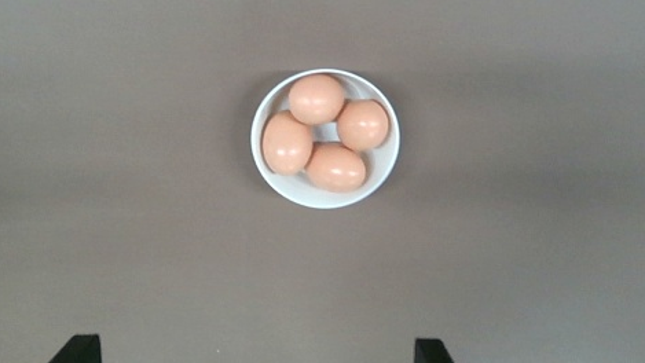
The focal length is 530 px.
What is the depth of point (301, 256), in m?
0.525
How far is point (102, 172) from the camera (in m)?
0.495
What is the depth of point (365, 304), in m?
0.545
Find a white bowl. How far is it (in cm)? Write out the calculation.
Location: (292, 187)
Edge pixels: (274, 189), (376, 87)
Size in the image = sqrt((376 - 274)**2 + (189 - 87)**2) = 144 px
Real size ~ 12.3 cm
Depth = focal length * real size / size in the image = 530 * 12.3 / 144 = 45.3 cm
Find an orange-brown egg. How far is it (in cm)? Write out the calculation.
Location: (363, 123)
Edge pixels: (337, 125), (388, 125)
Size in the image = 388 - 337 = 51 px
Real size ~ 4.1 cm
Depth = focal length * real size / size in the image = 530 * 4.1 / 51 = 42.6 cm
